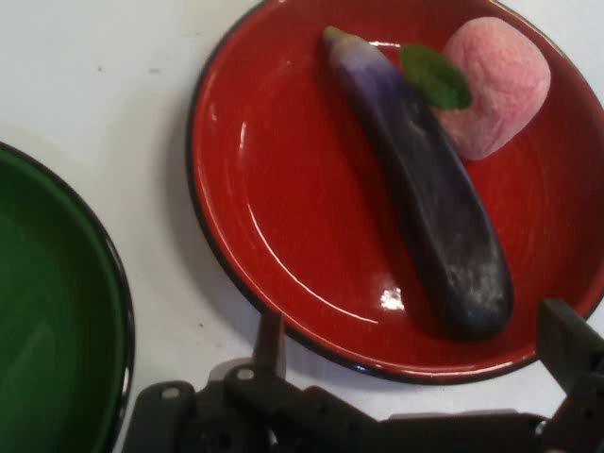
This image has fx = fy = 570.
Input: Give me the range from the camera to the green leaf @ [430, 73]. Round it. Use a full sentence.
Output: The camera sees the green leaf @ [430, 73] at a depth of 13 in.
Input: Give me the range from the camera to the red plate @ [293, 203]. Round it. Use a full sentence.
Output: The camera sees the red plate @ [293, 203] at a depth of 13 in.
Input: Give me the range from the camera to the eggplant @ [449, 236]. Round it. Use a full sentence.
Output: The camera sees the eggplant @ [449, 236] at a depth of 12 in.
